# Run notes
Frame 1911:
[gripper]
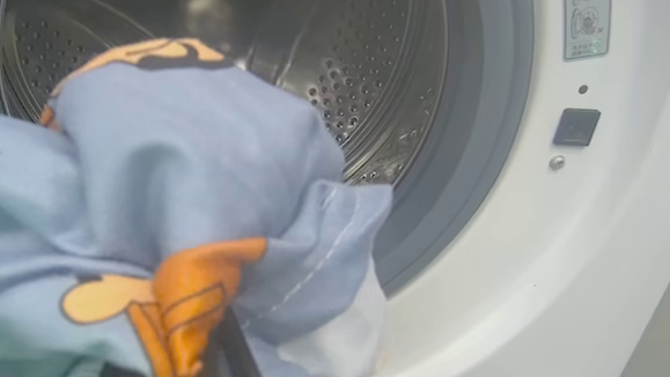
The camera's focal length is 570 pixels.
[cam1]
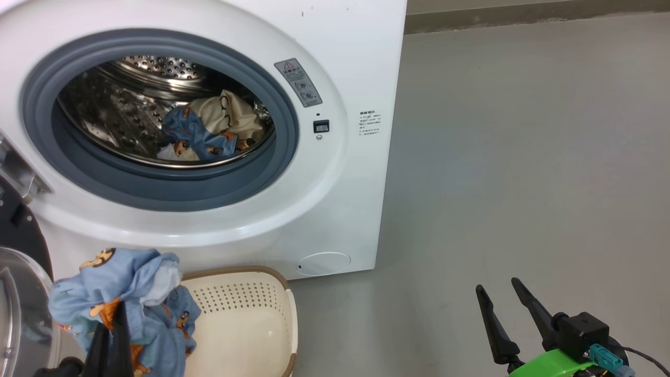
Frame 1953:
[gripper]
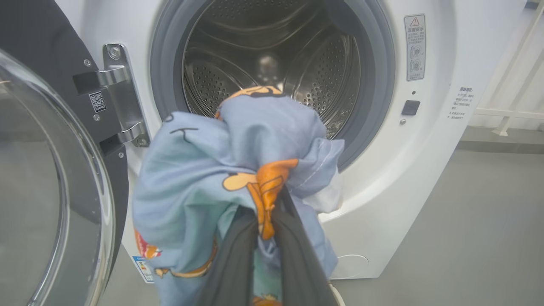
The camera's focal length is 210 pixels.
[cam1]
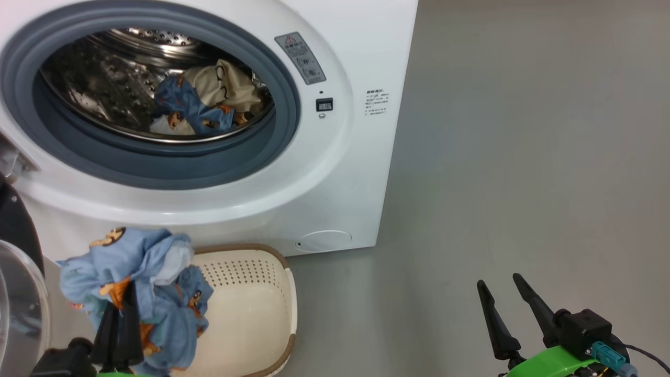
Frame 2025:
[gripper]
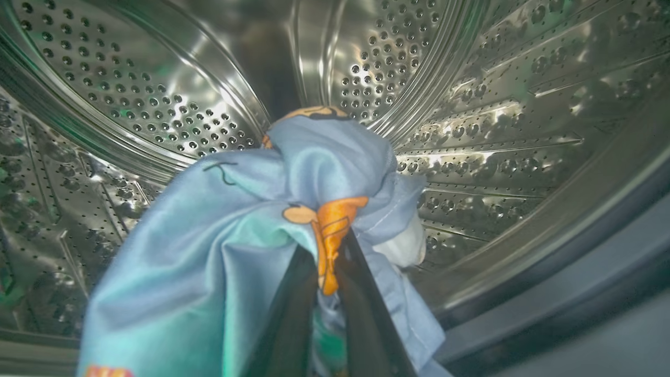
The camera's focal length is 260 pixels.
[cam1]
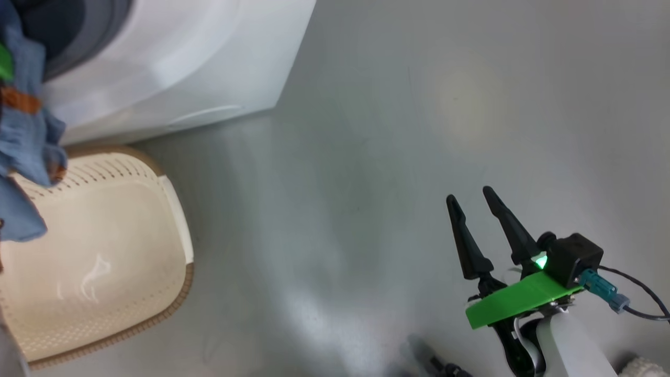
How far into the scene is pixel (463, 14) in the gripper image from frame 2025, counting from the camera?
Pixel (463, 14) in the gripper image from frame 2025 lies at roughly 24.5 cm from the camera.
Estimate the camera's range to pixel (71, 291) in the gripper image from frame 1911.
Along the camera's viewing axis, pixel (71, 291) in the gripper image from frame 1911 is 7.0 cm out.
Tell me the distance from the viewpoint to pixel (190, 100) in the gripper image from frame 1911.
The image puts pixel (190, 100) in the gripper image from frame 1911 at a depth of 8.5 cm.
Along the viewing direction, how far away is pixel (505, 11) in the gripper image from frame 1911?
As far as I can tell, pixel (505, 11) in the gripper image from frame 1911 is 32.1 cm from the camera.
